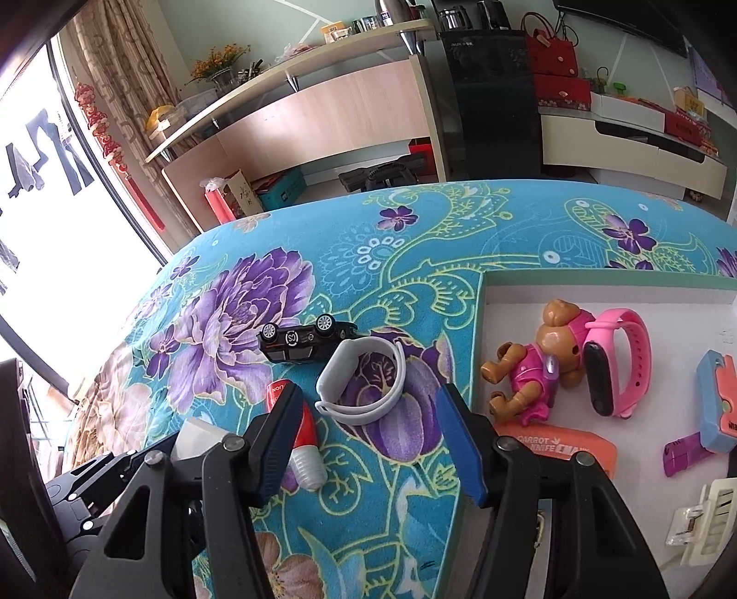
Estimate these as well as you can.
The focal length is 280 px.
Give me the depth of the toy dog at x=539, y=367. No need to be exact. Approximately 12 cm
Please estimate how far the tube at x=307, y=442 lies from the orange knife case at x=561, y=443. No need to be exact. Approximately 14 cm
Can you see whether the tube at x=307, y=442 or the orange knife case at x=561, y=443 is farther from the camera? The tube
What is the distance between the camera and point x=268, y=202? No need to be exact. Approximately 138 cm
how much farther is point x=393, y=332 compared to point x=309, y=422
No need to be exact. Approximately 4 cm
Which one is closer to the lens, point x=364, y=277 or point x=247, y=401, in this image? Point x=247, y=401
